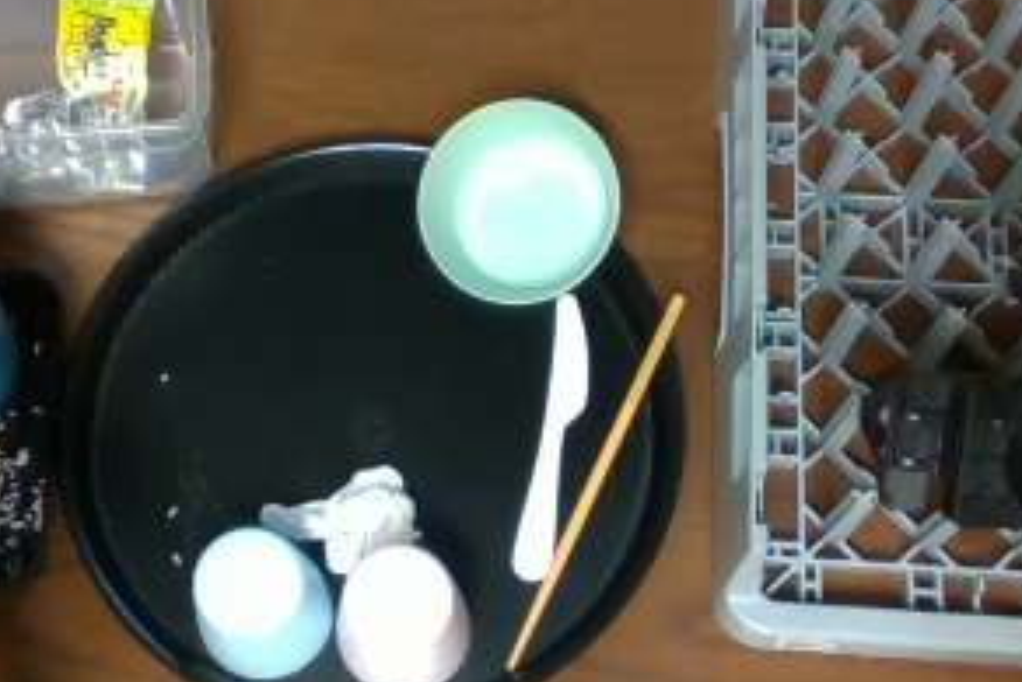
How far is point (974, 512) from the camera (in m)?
0.708
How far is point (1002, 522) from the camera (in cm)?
71.2
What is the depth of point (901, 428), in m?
0.717
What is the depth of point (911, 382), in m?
0.714
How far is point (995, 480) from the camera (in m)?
0.707
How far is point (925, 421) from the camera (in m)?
0.719
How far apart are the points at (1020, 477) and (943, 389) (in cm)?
5.1
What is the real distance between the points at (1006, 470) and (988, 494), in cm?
1.3
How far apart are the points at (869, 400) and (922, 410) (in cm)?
7.0
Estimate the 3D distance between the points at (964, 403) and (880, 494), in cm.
5.9
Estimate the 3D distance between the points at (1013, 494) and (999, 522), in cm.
1.4
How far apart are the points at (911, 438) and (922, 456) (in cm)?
1.0
